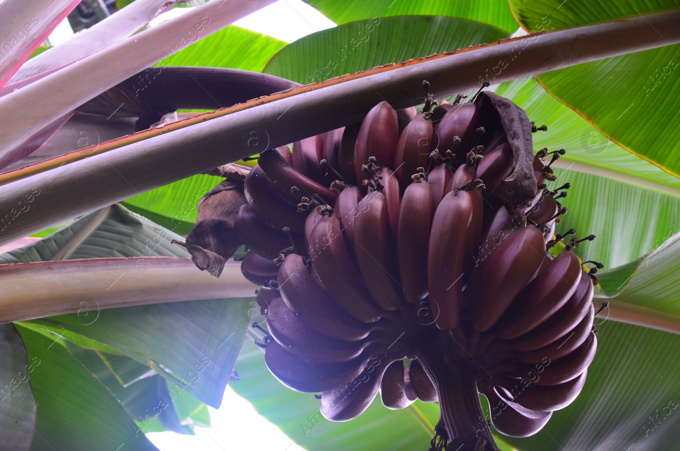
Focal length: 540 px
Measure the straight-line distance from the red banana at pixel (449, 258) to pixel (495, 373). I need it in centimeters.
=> 17.7 cm.
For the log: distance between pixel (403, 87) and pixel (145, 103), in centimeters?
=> 36.5 cm.
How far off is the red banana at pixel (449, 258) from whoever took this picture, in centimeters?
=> 53.2 cm.
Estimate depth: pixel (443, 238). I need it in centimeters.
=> 53.2 cm.
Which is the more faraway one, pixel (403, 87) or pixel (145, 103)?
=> Pixel (145, 103).
